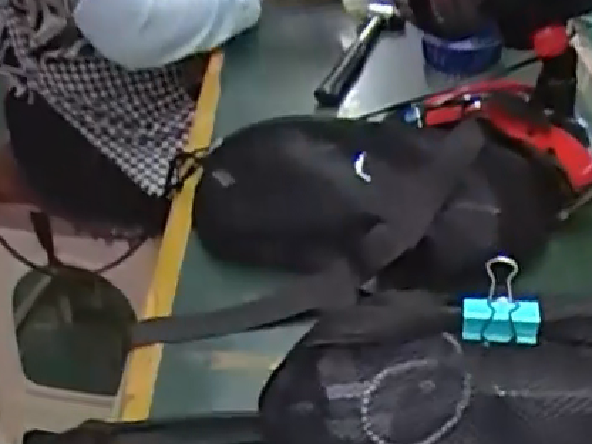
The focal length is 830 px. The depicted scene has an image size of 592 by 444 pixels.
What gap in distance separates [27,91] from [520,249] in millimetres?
675

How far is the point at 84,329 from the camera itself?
159.2 cm

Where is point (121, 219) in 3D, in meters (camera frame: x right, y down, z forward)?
(-0.226, -0.003, 1.076)

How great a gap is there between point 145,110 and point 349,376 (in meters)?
0.59

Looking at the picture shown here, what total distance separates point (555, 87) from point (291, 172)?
0.776 ft

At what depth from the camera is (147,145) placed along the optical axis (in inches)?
38.66

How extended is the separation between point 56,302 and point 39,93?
2.186 feet

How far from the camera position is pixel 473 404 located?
1.463 ft

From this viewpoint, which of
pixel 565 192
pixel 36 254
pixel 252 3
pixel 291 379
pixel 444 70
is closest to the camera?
pixel 291 379

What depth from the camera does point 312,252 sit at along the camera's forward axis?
24.30 inches

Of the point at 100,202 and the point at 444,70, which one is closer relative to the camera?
the point at 444,70

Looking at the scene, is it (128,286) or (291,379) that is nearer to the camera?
(291,379)

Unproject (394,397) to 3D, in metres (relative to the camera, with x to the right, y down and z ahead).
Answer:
(0.055, 0.098, 0.460)

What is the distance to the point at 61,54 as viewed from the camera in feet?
3.18

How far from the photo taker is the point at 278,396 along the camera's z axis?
0.48m

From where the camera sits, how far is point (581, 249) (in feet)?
1.97

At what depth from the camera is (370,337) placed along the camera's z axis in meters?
0.48

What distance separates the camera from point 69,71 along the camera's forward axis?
3.185 ft

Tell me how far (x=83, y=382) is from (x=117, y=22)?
0.98 m

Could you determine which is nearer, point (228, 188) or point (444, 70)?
point (228, 188)

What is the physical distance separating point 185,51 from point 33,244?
46.6 cm

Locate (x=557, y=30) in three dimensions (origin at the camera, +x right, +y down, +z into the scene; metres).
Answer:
(0.201, -0.147, 0.638)

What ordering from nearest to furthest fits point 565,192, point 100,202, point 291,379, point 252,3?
1. point 291,379
2. point 565,192
3. point 252,3
4. point 100,202
